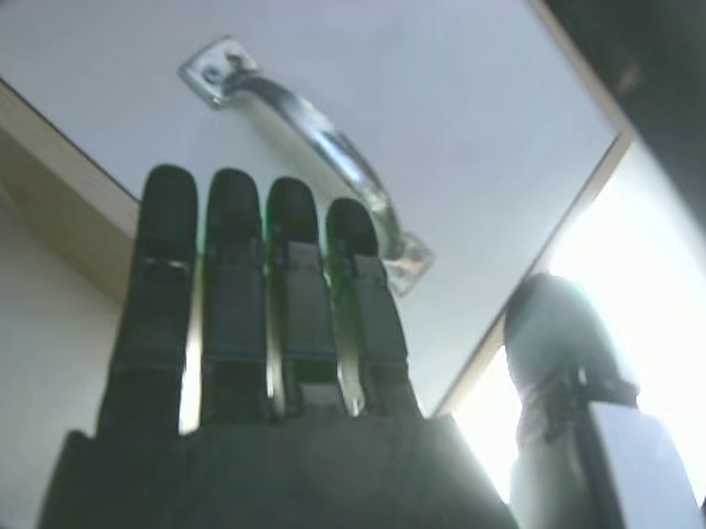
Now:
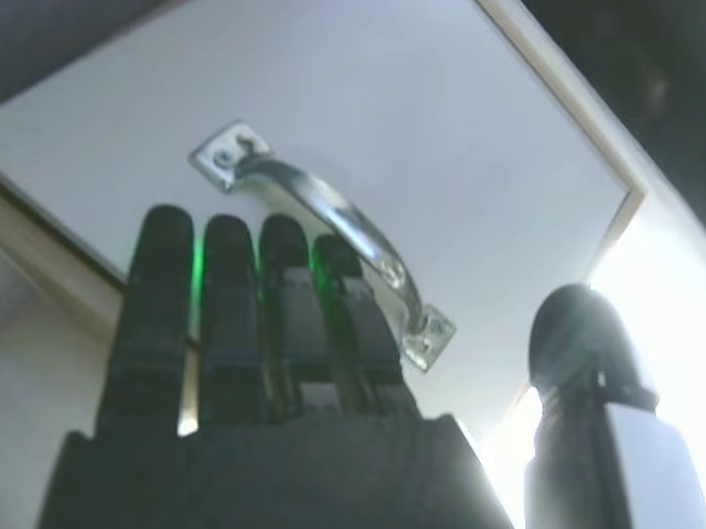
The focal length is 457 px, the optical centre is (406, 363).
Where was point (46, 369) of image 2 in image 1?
[18, 294]
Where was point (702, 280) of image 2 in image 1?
[676, 245]
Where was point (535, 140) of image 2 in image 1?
[529, 70]
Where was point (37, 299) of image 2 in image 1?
[8, 219]
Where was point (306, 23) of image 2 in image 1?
out of view
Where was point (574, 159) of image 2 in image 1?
[565, 94]
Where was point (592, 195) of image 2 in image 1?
[582, 131]
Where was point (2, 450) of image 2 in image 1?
out of view
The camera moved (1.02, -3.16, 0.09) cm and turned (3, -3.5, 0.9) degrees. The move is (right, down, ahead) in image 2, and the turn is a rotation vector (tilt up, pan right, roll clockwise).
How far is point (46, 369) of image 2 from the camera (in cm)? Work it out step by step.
In image 1: (18, 294)
Lens distortion: too large to triangulate
Depth by eye ≈ 31.7 cm
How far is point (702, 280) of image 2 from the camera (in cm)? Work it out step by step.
In image 1: (676, 245)
Lens distortion: too large to triangulate
Depth by eye ≈ 70.7 cm
